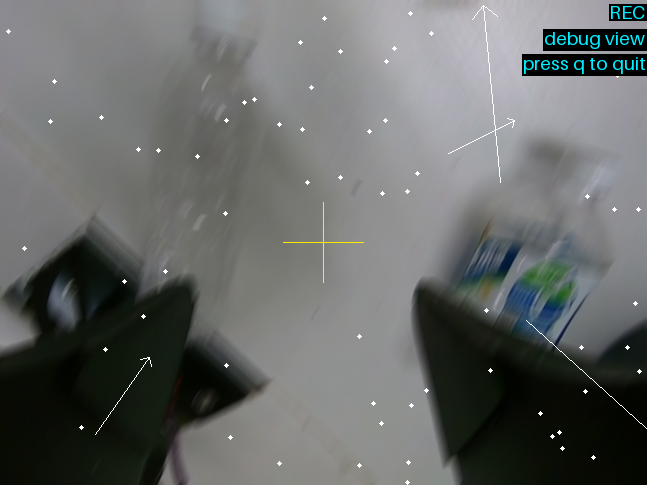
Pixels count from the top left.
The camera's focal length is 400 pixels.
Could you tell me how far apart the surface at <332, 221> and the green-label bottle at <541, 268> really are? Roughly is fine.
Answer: 14 cm
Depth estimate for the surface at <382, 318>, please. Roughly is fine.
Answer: 33 cm
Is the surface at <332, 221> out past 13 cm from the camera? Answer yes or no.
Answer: yes
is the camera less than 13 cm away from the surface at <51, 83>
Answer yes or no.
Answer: no
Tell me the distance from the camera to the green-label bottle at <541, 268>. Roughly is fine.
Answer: 23 cm
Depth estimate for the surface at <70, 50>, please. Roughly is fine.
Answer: 24 cm
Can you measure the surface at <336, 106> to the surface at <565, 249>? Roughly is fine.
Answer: 17 cm
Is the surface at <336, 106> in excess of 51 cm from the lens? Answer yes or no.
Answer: no
